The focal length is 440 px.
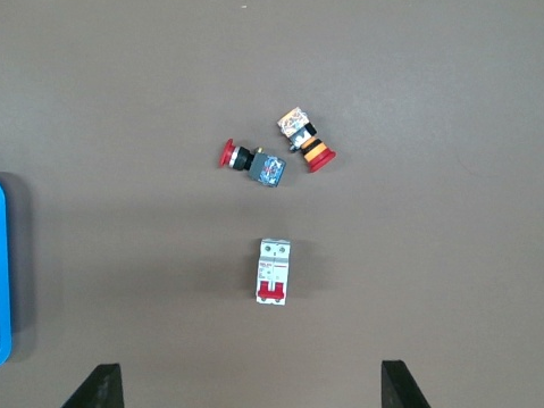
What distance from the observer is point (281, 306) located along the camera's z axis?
0.587 metres

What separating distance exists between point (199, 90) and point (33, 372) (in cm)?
45.5

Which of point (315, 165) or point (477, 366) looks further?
point (477, 366)

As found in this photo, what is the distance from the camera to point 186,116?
1.843ft

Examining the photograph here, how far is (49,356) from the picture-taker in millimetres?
612

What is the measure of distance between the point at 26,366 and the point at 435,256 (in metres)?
0.583

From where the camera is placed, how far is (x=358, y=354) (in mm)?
590

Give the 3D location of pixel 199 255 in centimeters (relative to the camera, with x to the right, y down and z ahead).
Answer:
(-9.6, 6.8, 58.3)

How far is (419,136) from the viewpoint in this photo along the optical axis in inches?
21.70

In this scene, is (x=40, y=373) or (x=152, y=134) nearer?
(x=152, y=134)

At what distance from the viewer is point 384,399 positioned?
141 millimetres

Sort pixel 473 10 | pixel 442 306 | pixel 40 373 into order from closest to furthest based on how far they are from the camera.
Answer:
pixel 473 10 → pixel 442 306 → pixel 40 373

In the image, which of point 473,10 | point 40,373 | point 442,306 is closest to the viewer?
point 473,10

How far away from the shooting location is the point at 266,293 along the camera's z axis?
51.5 cm

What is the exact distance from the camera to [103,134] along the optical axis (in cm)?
57.0

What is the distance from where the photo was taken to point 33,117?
1.874ft

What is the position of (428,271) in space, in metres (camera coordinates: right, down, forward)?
(0.206, 0.088, 0.571)

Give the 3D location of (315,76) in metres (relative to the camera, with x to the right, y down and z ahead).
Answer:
(0.054, -0.159, 0.549)

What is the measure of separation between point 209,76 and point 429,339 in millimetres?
450

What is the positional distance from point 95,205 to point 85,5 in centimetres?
25.1

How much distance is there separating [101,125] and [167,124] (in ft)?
0.281

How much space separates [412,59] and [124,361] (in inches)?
21.77
